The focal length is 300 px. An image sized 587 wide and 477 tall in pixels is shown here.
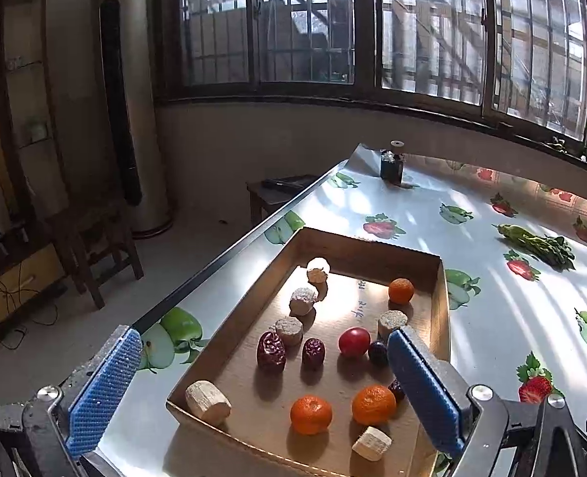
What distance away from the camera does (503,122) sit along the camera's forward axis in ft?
3.567

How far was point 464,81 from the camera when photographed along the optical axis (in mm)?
1130

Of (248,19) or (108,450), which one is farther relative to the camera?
(248,19)

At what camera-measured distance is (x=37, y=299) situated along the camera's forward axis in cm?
115.3

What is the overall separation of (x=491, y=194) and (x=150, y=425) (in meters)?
0.798

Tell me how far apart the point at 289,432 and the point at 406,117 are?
1313 mm

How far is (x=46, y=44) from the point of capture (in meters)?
0.985

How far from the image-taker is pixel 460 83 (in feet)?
3.757

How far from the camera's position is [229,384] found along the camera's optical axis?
24.7 cm

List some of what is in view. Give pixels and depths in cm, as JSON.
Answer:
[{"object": "stool", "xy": [83, 223], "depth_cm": 118.4}, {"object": "shallow cardboard tray", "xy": [444, 317], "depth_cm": 28.4}, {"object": "tall air conditioner", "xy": [128, 105], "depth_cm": 142.2}, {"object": "red tomato", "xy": [354, 342], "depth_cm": 26.8}]

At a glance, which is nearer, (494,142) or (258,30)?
(494,142)

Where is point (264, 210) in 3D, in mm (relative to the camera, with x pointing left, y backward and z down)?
(128, -1337, -123)

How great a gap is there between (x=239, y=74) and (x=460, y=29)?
127.8 centimetres

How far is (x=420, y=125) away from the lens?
1.192 meters

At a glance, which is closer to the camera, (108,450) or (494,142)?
(108,450)

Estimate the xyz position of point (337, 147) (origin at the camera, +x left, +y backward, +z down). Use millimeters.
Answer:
(-220, -1417, -436)

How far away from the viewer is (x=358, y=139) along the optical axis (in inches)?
53.26

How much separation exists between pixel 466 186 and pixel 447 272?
0.384 m
